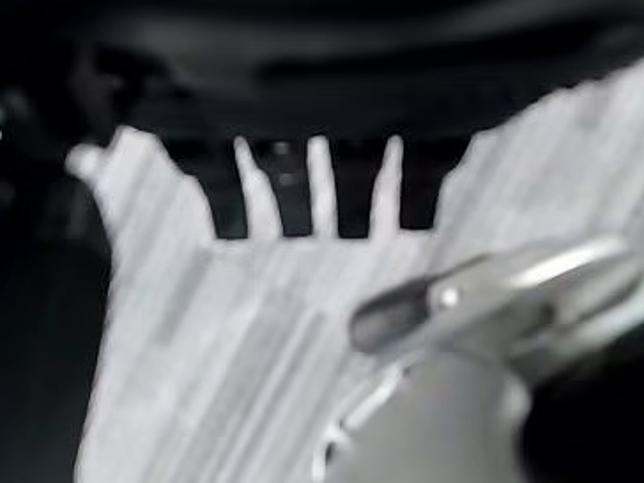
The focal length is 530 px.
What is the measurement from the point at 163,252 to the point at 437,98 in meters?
0.658

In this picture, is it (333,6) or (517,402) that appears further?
(517,402)

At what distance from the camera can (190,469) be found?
71.3 centimetres

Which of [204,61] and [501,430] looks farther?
[501,430]

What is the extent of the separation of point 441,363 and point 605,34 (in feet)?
0.647

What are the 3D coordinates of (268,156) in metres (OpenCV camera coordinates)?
(-0.011, -0.017, 0.108)

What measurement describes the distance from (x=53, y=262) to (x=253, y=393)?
2.136ft

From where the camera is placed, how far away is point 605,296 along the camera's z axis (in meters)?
0.219

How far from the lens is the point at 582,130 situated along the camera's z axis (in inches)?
25.94

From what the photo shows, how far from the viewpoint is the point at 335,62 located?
6.6cm

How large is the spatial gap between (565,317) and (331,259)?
479 mm

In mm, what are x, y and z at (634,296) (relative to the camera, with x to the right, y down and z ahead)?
(127, 22, 213)

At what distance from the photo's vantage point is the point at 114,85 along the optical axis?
2.60 inches

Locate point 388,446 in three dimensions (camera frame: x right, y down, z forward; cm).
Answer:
(2.8, 8.8, 22.6)

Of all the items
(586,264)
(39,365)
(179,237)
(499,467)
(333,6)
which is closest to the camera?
(333,6)

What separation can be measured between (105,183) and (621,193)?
653mm

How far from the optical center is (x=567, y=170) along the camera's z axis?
661 millimetres

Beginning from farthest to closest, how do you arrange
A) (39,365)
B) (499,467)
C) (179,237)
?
(179,237) → (499,467) → (39,365)

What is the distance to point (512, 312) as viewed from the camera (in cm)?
23.7

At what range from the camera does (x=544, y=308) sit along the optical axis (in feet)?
0.755

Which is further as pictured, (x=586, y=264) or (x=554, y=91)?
(x=586, y=264)

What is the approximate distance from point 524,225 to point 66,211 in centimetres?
65.2

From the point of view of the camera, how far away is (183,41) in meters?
0.063
